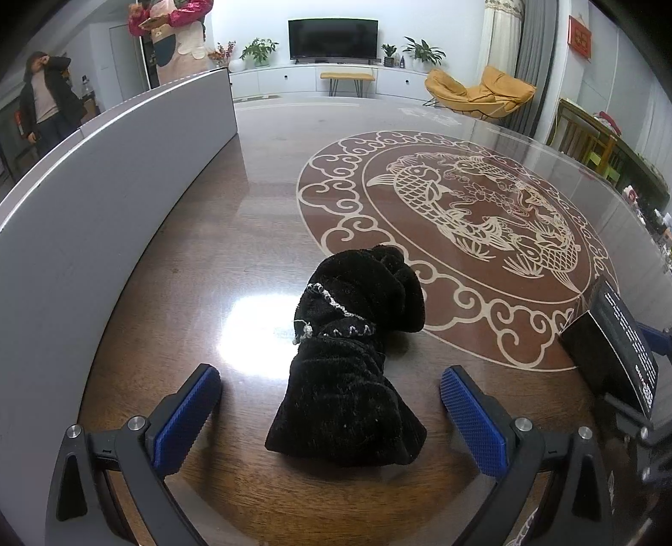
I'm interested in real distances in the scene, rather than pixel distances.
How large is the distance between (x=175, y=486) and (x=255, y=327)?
0.093 metres

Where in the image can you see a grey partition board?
[101, 201]

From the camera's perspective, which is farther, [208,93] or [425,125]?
[425,125]

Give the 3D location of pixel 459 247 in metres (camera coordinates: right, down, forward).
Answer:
(0.087, -0.019, 0.172)

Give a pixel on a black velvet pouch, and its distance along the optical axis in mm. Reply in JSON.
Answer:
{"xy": [352, 362], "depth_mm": 79}

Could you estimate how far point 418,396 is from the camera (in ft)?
0.348

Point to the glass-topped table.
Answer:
[272,196]

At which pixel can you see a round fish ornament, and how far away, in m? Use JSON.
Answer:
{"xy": [471, 218], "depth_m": 0.195}

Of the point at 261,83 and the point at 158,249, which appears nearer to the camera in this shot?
the point at 158,249

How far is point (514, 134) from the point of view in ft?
1.341

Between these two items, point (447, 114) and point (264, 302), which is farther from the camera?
point (447, 114)

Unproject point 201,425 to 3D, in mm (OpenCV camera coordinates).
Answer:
(-51, 57, 78)

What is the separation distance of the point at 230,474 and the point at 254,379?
48 mm

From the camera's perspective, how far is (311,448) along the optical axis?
2.79 inches

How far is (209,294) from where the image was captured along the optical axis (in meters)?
0.143

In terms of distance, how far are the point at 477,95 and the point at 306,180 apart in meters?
2.178

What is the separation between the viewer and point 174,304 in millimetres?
138

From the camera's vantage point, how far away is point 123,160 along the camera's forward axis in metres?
0.132

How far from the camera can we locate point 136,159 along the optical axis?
14.6 cm

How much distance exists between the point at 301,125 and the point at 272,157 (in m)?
0.112

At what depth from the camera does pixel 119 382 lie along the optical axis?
103 mm
